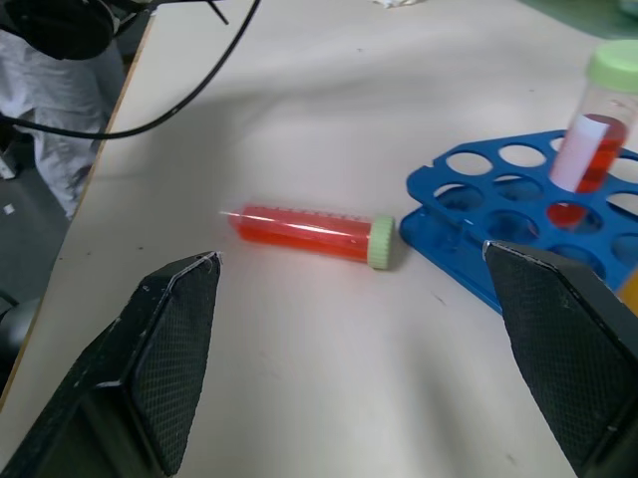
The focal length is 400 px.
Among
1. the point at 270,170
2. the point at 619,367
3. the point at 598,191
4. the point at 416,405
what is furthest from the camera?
the point at 270,170

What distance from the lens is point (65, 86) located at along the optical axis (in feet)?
3.11

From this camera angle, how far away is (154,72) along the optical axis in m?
0.47

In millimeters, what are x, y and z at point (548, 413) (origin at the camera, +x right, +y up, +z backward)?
(45, -34, -75)

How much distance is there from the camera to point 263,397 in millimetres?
196

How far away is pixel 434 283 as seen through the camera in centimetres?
24.0

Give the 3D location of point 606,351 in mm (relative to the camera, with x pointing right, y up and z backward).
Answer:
(46, -18, -61)

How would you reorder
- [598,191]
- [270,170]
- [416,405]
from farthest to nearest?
[270,170]
[598,191]
[416,405]

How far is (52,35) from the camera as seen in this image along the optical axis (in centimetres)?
27.3

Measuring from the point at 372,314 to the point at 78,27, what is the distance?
0.917ft

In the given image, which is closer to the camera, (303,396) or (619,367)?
(619,367)

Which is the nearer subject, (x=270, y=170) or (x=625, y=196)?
(x=625, y=196)

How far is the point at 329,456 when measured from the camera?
0.18 meters

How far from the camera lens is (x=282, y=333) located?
0.727ft

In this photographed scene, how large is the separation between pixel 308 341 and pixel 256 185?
141mm

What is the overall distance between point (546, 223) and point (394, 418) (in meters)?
0.14

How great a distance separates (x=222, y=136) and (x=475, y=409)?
29.3cm

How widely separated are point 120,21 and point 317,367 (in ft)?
0.94

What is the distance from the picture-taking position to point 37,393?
0.21m

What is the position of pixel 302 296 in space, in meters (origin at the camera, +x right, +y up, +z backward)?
(-0.006, -0.035, -0.238)

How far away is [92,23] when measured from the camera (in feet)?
0.90

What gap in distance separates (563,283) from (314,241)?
18.7 cm
